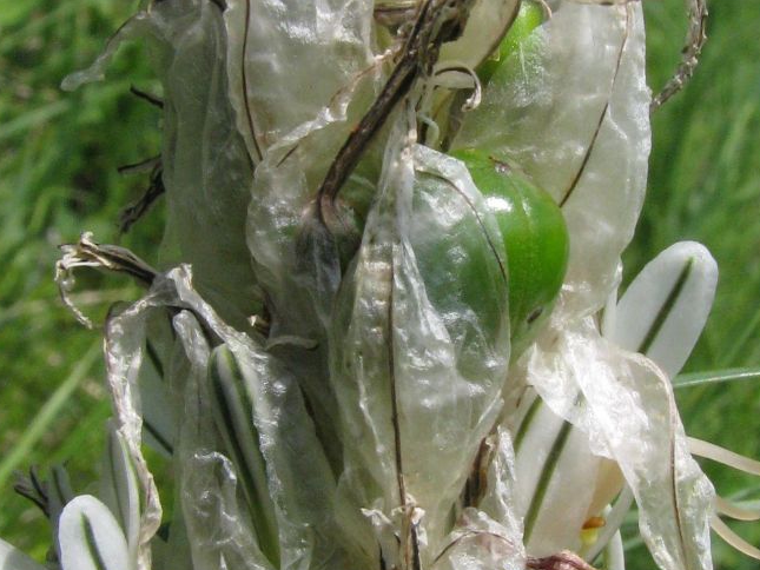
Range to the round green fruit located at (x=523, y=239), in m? 0.144 m
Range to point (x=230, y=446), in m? 0.146 m
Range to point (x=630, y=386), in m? 0.153 m
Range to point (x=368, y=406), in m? 0.142 m
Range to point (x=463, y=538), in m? 0.146 m
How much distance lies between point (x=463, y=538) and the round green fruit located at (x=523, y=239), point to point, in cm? 1.9 cm
